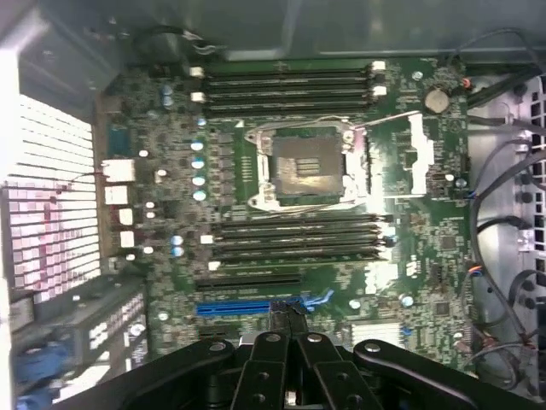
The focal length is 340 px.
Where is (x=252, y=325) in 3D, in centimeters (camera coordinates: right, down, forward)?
(-1.7, 9.9, 28.8)

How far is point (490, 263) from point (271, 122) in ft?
0.79

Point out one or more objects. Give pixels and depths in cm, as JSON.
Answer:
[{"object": "motherboard", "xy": [171, 213], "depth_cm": 28.1}]

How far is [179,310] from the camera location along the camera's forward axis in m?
0.28

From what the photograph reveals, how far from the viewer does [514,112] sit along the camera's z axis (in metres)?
0.31

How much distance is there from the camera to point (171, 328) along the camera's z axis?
0.28m

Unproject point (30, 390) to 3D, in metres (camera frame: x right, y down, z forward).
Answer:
(-0.119, 0.090, 0.164)

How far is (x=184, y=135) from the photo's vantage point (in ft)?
0.92

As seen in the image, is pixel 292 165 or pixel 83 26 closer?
pixel 83 26

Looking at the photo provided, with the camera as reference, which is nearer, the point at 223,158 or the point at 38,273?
the point at 38,273

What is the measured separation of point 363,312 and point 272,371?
22.7 centimetres

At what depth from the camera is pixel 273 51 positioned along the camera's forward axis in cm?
27.3

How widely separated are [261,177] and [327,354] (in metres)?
0.20

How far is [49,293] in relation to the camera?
0.19m

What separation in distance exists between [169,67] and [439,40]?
0.22 meters

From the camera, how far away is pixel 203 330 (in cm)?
28.6

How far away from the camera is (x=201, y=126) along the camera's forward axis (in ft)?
0.92

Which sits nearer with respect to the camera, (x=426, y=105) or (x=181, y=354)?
(x=181, y=354)
